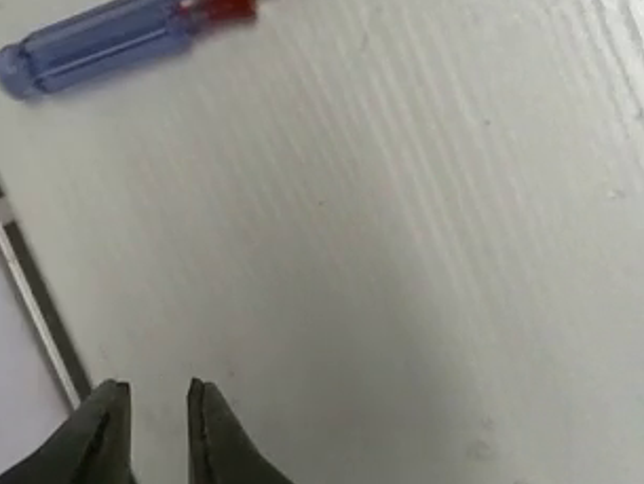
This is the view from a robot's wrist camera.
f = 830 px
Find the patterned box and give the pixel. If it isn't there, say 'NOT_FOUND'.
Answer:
NOT_FOUND
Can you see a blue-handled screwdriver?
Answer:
yes
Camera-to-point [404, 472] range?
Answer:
22.8 centimeters
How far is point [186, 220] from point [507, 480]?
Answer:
11.1 centimeters
